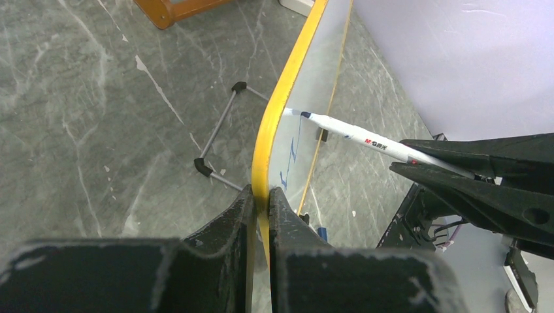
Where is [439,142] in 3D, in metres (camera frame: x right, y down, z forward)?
(0.105, -0.010, 0.180)

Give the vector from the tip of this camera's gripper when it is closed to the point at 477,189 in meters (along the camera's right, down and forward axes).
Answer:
(0.120, 0.000, 0.009)

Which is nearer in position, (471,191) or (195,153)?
(471,191)

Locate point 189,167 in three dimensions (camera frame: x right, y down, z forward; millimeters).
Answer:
(-103, 11, 334)

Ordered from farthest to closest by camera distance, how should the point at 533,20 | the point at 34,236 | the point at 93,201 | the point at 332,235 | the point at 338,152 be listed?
the point at 533,20
the point at 338,152
the point at 332,235
the point at 93,201
the point at 34,236

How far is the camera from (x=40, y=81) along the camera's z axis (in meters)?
0.272

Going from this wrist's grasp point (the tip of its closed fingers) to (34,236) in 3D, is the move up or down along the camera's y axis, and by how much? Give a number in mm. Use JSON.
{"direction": "down", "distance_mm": 49}

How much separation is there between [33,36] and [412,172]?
37.1 cm

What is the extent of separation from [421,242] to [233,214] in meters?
0.569

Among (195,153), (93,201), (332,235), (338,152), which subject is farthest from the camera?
(338,152)

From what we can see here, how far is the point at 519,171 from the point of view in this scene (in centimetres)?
16.6

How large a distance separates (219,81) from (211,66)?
0.080 feet

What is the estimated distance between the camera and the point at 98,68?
0.308 metres

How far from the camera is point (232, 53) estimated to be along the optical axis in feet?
1.401

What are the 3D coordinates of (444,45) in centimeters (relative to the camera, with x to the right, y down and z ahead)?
(41.6, -28.0, 69.0)

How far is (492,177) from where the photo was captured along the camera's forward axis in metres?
0.179

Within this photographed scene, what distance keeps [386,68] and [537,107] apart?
343mm

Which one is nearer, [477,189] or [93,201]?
[477,189]

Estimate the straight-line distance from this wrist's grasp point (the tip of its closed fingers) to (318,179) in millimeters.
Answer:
310

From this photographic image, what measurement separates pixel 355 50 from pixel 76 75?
0.561 metres

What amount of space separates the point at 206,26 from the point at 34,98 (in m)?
0.239

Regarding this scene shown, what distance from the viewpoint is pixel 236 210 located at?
0.105 meters

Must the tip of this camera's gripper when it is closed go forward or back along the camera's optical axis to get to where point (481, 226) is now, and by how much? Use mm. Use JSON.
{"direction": "forward", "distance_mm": 43}

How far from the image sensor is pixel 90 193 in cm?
26.8

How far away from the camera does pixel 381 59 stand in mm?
718

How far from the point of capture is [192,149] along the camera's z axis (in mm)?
343

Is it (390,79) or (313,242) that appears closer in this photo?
(313,242)
